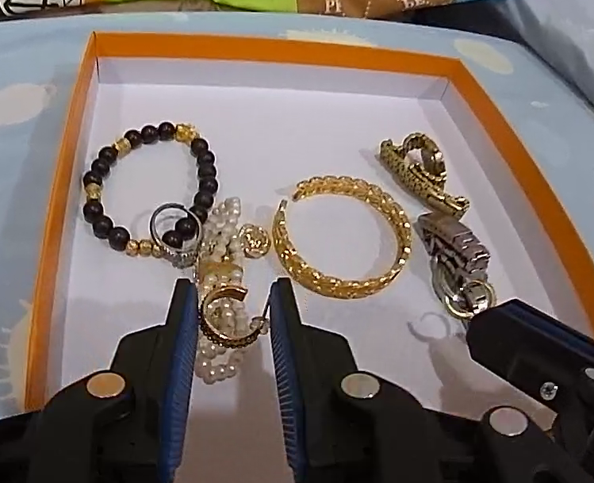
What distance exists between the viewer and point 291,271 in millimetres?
186

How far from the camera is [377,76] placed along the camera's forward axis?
0.26m

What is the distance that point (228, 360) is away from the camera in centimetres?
15.9

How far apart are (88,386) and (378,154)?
0.19 meters

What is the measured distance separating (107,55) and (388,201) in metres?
0.15

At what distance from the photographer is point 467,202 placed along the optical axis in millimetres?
218

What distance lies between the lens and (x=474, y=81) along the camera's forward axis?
0.25m

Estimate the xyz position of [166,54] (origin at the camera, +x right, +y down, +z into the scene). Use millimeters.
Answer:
(-65, -94, 227)

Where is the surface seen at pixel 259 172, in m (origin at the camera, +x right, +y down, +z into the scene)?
(-0.016, -0.031, 0.215)

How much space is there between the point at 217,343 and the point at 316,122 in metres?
0.13

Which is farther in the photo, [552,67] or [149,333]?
[552,67]

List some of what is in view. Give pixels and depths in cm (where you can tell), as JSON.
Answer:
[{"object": "orange box", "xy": [64, 159], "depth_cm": 16.1}, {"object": "gold bangle", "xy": [343, 238]}, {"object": "gold hoop earring", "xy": [223, 325]}, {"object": "pearl bracelet", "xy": [219, 365]}, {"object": "small silver ring", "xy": [167, 222]}, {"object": "black bead bracelet", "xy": [143, 190]}]

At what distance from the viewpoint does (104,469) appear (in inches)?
2.63

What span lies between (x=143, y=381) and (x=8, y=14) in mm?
293

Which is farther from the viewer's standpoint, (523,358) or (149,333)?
(523,358)

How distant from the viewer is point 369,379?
8.8 centimetres

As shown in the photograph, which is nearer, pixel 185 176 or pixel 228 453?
pixel 228 453

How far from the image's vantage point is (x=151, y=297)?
16.7cm
